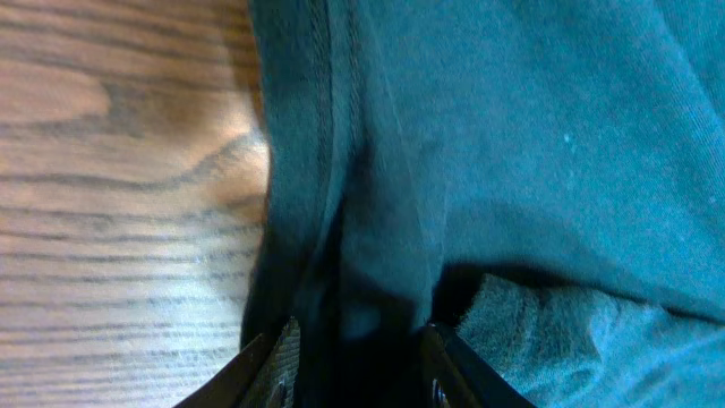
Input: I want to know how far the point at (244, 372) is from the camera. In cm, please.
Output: 6.3
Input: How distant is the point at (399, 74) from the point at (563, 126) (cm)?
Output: 5.4
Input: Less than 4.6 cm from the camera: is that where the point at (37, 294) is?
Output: No.
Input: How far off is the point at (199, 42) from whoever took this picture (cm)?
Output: 8.2
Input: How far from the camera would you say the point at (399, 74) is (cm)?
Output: 9.3
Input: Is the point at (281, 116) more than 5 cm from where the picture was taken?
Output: Yes.
